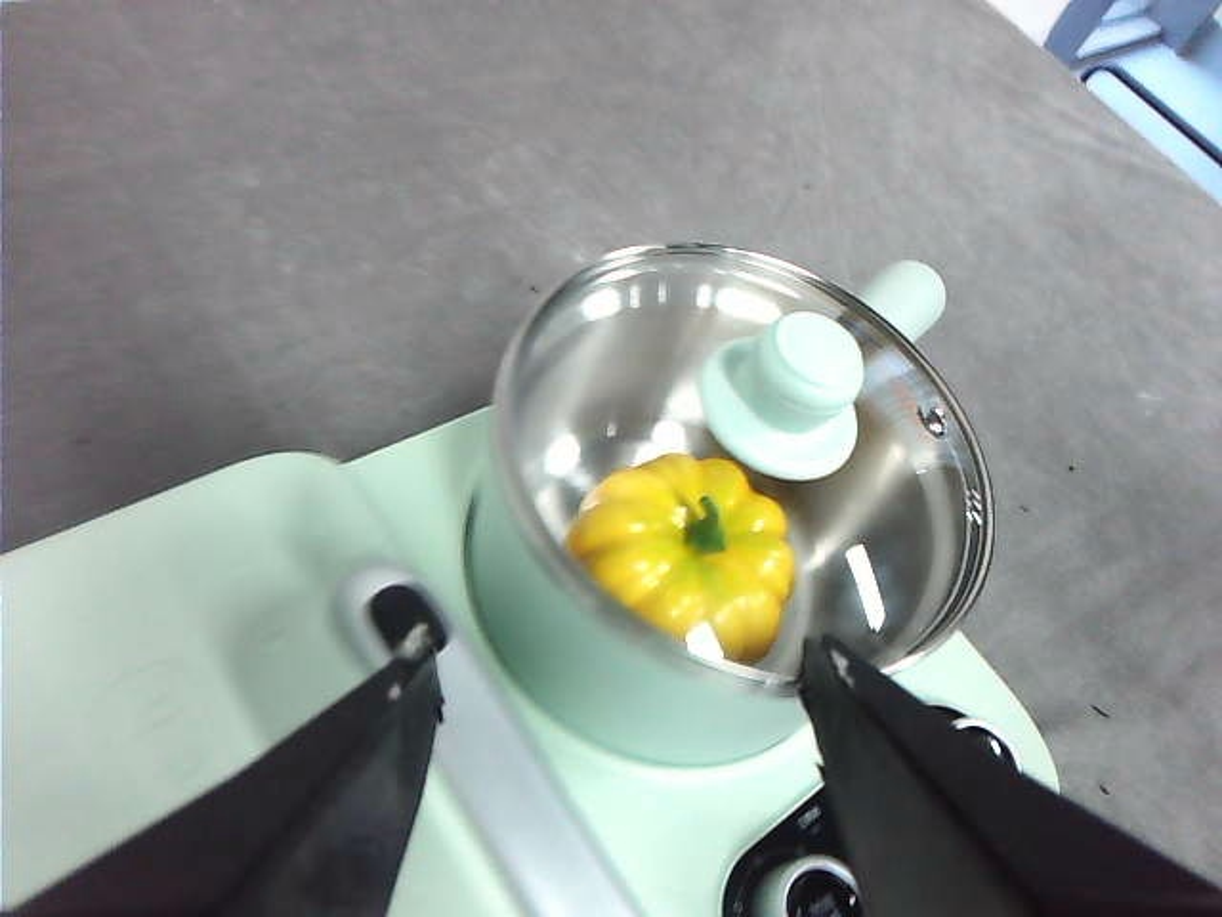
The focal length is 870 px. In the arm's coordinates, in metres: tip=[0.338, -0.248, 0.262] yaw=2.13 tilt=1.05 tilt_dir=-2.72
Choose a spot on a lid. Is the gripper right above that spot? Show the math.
Lid: at (898, 553)
Going straight down, the gripper lands at: (527, 864)
Gap right in the image ≈ 0.115 m
Gap up in the image ≈ 0.101 m
Image right, in the arm's axes = (cos(yaw), sin(yaw)) = (cos(2.13), sin(2.13)) = (-0.531, 0.848)
Image up, in the arm's axes = (-sin(yaw), cos(yaw)) = (-0.848, -0.531)
Move = gap right × image right + gap up × image up = 0.115 × (-0.531, 0.848) + 0.101 × (-0.848, -0.531) = (-0.147, 0.044) m
New position = tip + move = (0.338, -0.248) + (-0.147, 0.044) = (0.191, -0.204) m
Distance to move = √((-0.147)² + 0.044²) = 0.153 m
Lined up (within 0.02 m)? 0.153 ≥ 0.02, so no
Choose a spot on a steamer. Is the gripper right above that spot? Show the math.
Steamer: at (573, 660)
Going straight down, the gripper lands at: (527, 864)
Gap right in the image ≈ 0.011 m
Gap up in the image ≈ 0.058 m
Image right, in the arm's axes = (cos(yaw), sin(yaw)) = (cos(2.13), sin(2.13)) = (-0.531, 0.848)
Image up, in the arm's axes = (-sin(yaw), cos(yaw)) = (-0.848, -0.531)
Move = gap right × image right + gap up × image up = 0.011 × (-0.531, 0.848) + 0.058 × (-0.848, -0.531) = (-0.055, -0.021) m
New position = tip + move = (0.338, -0.248) + (-0.055, -0.021) = (0.283, -0.269) m
Distance to move = √((-0.055)² + (-0.021)²) = 0.059 m
Lined up (within 0.02 m)? 0.059 ≥ 0.02, so no
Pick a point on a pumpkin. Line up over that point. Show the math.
Pumpkin: at (684, 545)
Going straight down, the gripper lands at: (527, 864)
Gap right in the image ≈ 0.046 m
Gap up in the image ≈ 0.101 m
Image right, in the arm's axes = (cos(yaw), sin(yaw)) = (cos(2.13), sin(2.13)) = (-0.531, 0.848)
Image up, in the arm's axes = (-sin(yaw), cos(yaw)) = (-0.848, -0.531)
Move = gap right × image right + gap up × image up = 0.046 × (-0.531, 0.848) + 0.101 × (-0.848, -0.531) = (-0.110, -0.015) m
New position = tip + move = (0.338, -0.248) + (-0.110, -0.015) = (0.228, -0.263) m
Distance to move = √((-0.110)² + (-0.015)²) = 0.111 m
Already lined up (within 0.02 m)? 0.111 ≥ 0.02, so no
